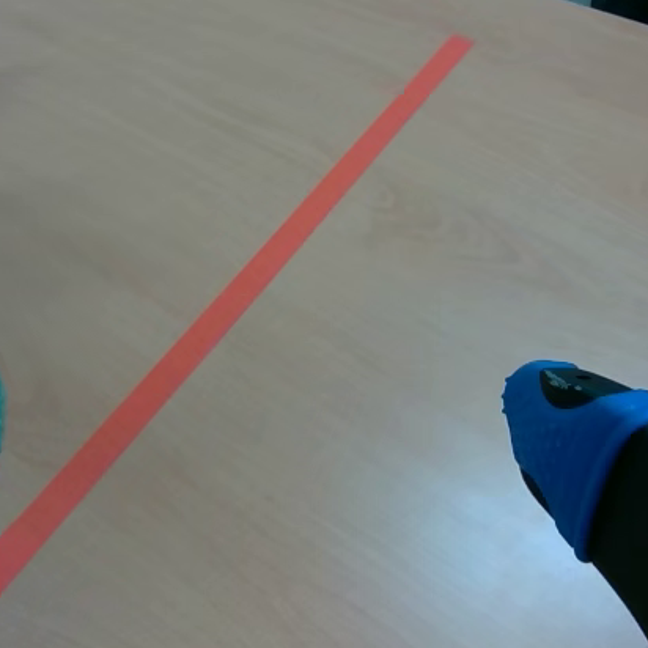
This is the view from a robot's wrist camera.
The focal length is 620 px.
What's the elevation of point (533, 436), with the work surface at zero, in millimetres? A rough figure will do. Around 206 millimetres
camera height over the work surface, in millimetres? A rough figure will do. Around 301 millimetres
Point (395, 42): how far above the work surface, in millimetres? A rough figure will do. Around 0 millimetres
